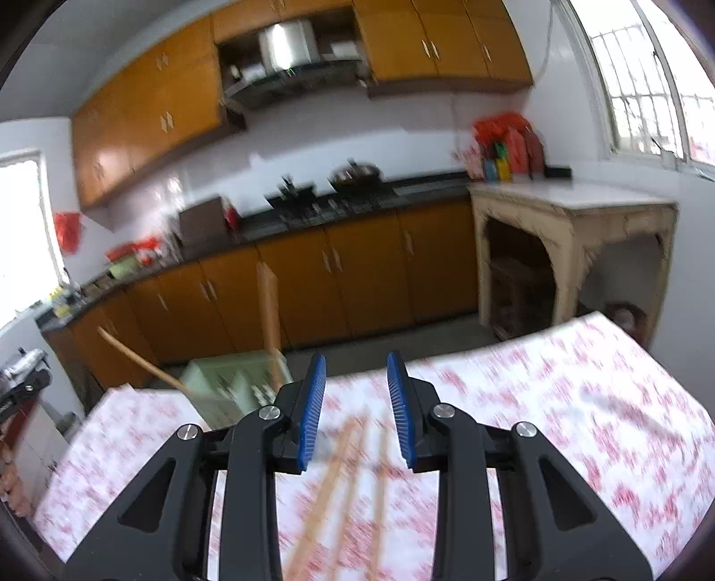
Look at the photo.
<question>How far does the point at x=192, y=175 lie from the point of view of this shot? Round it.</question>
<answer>About 1.7 m.</answer>
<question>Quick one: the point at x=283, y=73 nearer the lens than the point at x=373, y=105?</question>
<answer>Yes.</answer>
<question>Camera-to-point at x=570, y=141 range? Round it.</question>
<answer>About 1.1 m.</answer>
